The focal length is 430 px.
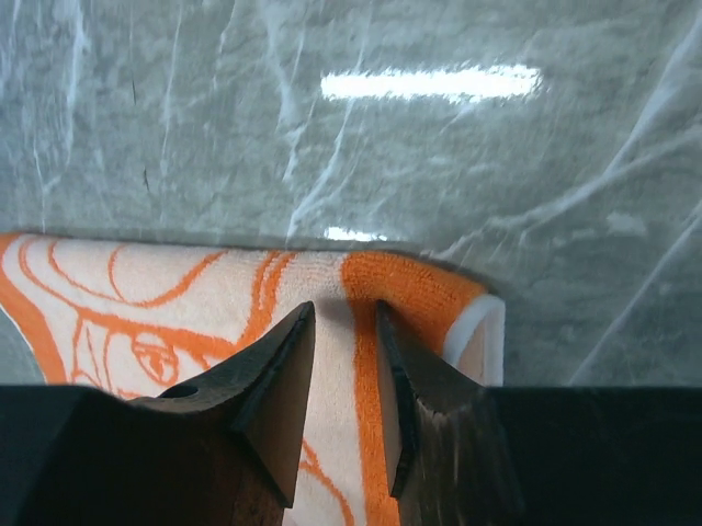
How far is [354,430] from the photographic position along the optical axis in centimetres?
16.8

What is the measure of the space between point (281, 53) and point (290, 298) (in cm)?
8.7

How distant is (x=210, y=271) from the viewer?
7.28 inches

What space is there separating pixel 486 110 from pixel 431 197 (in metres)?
0.029

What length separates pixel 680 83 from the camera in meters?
0.093

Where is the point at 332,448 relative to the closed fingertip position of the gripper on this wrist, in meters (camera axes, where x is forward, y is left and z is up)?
(0.027, 0.006, -0.058)

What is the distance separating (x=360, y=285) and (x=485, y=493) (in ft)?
0.371

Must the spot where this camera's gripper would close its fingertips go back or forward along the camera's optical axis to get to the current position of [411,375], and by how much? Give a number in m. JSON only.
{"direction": "back", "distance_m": 0.064}

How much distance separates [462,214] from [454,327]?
0.109 ft

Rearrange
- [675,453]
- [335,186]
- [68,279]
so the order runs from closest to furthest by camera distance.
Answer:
[675,453], [335,186], [68,279]

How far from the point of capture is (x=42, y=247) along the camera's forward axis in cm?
25.5

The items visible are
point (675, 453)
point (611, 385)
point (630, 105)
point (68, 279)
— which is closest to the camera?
point (675, 453)

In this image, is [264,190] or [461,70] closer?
[461,70]

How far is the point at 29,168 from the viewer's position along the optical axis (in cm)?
26.9

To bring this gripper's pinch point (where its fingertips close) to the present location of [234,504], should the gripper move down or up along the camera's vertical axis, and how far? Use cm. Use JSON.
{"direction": "down", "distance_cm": 2.0}

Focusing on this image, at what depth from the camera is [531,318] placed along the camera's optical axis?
0.126 m

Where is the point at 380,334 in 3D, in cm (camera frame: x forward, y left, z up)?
(12.7, -0.6, -2.2)

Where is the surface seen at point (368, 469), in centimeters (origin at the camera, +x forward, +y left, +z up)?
(17.2, -0.3, -8.3)

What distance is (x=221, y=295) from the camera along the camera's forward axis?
184 millimetres

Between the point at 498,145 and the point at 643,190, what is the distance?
1.43 inches

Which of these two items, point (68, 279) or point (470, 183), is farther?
point (68, 279)

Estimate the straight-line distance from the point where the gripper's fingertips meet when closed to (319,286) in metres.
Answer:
0.014

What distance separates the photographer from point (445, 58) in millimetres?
117

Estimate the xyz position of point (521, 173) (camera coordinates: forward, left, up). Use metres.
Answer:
(0.116, -0.044, 0.023)

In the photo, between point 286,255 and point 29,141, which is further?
point 29,141

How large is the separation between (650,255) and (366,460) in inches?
4.89

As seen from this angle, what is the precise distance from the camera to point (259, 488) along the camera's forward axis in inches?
3.04
